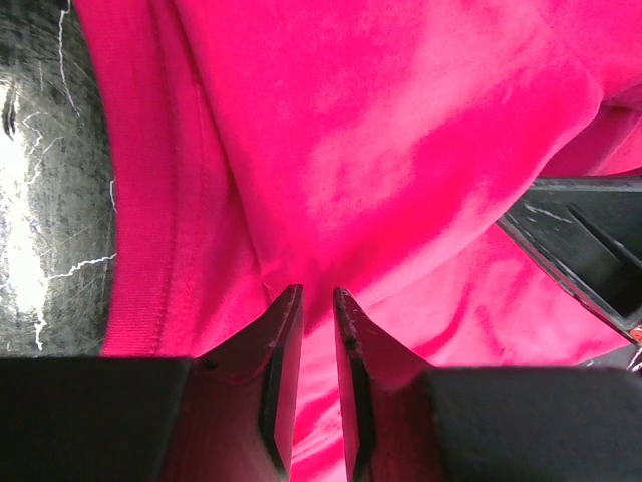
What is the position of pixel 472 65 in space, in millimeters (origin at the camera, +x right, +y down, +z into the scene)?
(60, -71, 155)

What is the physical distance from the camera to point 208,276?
0.151 metres

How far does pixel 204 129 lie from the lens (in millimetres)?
127

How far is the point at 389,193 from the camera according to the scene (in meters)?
0.167

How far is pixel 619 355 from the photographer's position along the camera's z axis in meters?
0.404

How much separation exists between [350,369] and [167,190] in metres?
0.091

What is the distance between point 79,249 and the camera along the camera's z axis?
0.421ft

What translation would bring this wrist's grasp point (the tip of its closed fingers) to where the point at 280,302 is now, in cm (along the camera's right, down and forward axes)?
(-1.1, -0.1, -2.9)

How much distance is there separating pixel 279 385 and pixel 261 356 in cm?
1.2

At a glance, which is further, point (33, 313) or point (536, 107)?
point (536, 107)

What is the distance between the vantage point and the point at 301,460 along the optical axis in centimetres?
23.7

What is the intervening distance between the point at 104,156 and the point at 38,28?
0.035 metres

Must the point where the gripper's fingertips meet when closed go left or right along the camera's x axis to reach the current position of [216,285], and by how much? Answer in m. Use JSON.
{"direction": "left", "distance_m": 0.040}

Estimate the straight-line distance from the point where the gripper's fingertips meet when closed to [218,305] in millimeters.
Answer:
41

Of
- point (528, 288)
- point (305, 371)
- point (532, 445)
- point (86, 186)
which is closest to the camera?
point (532, 445)

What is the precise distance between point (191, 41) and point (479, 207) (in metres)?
0.131

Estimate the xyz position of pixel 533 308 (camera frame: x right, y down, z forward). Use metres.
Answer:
(0.150, 0.046, 0.276)

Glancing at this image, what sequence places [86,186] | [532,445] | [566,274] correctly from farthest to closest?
[566,274] → [86,186] → [532,445]

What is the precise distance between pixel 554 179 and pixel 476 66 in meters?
0.060

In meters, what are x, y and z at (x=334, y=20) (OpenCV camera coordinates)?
(0.004, -0.072, 0.125)

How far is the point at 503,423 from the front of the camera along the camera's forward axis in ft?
0.103

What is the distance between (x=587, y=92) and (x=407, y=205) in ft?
0.314

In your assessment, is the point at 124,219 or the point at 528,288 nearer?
the point at 124,219

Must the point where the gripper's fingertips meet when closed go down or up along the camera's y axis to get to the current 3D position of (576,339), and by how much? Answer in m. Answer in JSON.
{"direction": "down", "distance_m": 0.061}

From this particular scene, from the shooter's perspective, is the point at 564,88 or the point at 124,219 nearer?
the point at 124,219

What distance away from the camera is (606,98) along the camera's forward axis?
0.191 m

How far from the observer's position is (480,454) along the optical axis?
3.0 cm
